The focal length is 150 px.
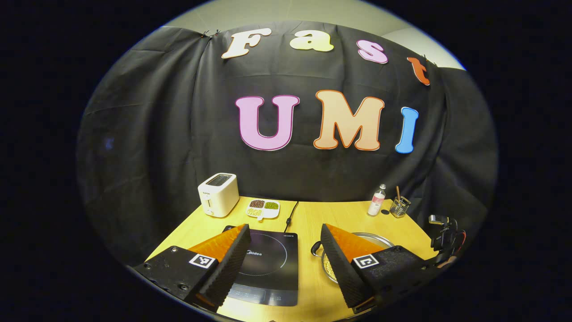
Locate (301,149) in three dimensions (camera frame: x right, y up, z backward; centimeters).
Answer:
(7.2, 7.6, -65.0)

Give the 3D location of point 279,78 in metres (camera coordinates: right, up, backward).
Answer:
(-0.030, 0.442, -0.536)

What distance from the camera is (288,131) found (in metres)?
0.623

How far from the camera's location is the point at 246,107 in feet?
1.986

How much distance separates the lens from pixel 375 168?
0.651 m

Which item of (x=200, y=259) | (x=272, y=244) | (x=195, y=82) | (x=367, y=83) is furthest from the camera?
(x=195, y=82)

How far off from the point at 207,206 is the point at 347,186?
27.30 inches

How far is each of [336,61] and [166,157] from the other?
39.87 inches

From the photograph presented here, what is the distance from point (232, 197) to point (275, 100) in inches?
21.41

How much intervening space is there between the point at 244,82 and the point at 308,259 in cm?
87.0

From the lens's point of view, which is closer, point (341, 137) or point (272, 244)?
point (272, 244)

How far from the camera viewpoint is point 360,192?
706 mm

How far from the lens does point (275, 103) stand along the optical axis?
1.893 ft

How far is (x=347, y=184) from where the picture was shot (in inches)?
27.37

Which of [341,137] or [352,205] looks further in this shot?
[352,205]

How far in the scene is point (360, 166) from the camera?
65.5 centimetres

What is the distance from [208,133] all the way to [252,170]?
0.327 metres

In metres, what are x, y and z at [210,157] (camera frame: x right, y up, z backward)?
(-0.411, 0.043, -0.699)

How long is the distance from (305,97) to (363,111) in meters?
0.275

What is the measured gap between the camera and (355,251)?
3.19 inches

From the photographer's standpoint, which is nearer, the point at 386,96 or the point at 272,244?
the point at 272,244

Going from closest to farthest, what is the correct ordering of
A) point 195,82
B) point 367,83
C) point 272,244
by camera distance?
point 272,244 → point 367,83 → point 195,82

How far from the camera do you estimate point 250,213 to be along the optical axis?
0.603 metres
